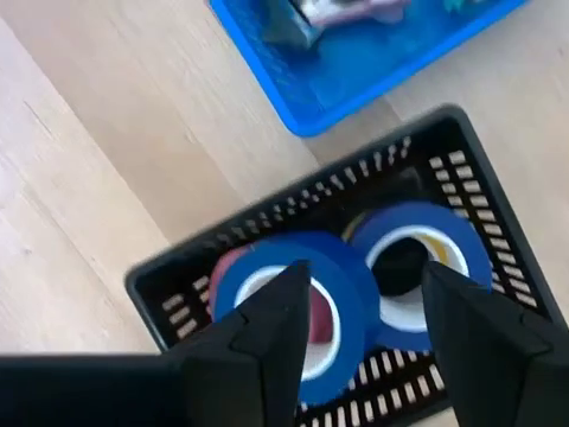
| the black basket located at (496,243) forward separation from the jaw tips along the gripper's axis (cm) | 5.7 |
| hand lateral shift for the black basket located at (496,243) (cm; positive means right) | 6.1 |
